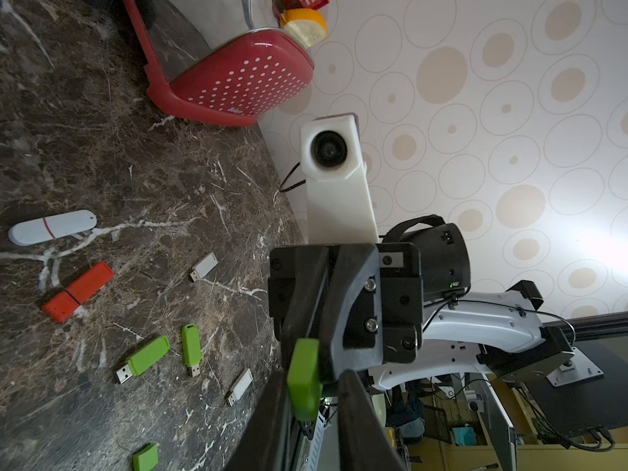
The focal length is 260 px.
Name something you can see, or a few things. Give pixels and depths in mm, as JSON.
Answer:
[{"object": "cover", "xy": [304, 381], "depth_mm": 85}]

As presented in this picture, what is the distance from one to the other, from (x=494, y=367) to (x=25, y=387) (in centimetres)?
51.6

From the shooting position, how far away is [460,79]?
596 mm

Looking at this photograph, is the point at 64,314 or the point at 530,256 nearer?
the point at 64,314

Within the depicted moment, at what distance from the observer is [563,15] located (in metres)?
0.525

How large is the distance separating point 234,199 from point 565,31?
72.6cm

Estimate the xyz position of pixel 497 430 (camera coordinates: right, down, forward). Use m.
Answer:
(0.531, 0.531, 0.769)

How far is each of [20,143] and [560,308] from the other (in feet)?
3.575

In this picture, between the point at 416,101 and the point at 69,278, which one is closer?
the point at 69,278

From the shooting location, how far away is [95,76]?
29.2 cm

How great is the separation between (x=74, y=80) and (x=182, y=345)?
0.289 meters

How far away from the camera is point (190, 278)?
342 millimetres

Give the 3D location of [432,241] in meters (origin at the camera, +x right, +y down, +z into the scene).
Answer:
(0.104, 0.005, 0.232)

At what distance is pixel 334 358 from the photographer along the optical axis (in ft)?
0.320

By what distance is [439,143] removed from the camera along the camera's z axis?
65.0cm

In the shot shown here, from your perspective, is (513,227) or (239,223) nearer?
(239,223)

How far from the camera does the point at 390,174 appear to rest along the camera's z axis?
70.1 centimetres

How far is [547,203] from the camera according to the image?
648 mm
